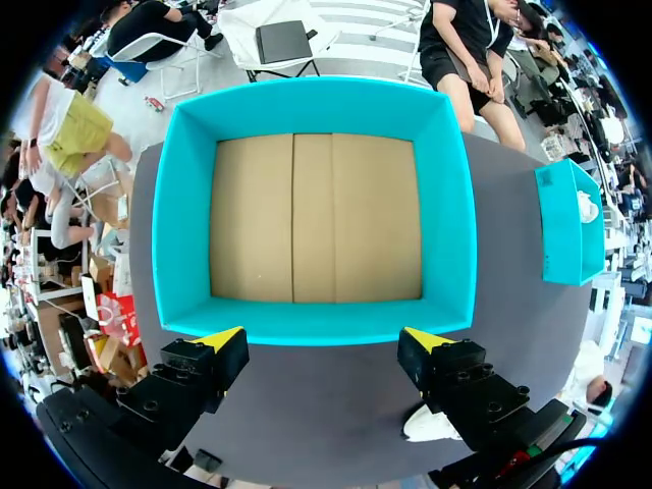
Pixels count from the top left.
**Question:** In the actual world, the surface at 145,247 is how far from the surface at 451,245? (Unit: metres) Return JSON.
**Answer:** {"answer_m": 0.541}

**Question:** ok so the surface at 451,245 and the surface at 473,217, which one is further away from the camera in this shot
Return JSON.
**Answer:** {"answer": "surface at 451,245"}

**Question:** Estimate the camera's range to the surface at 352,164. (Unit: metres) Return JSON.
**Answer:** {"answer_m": 0.330}

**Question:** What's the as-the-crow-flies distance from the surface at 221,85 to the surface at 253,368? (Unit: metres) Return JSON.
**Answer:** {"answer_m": 1.722}

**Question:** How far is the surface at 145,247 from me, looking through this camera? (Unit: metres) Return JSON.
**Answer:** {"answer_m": 0.332}

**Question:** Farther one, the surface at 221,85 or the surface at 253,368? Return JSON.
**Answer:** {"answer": "surface at 221,85"}

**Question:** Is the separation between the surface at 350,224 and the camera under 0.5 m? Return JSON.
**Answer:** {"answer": true}

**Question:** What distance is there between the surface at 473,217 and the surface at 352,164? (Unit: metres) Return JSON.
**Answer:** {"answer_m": 0.205}

